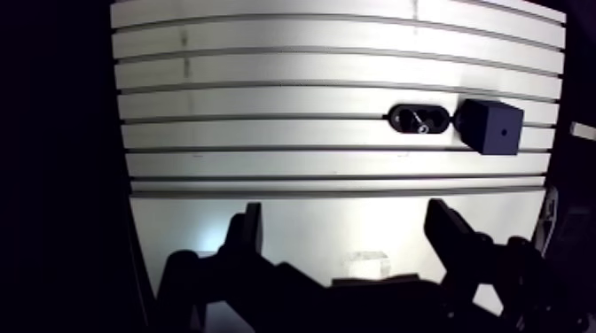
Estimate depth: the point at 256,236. The point at 256,236 sits about 5.7 inches away.
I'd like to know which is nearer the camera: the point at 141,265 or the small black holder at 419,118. The small black holder at 419,118 is closer.
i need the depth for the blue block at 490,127 About 17.2 inches from the camera.
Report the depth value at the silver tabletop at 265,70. Close to 18.9 inches.
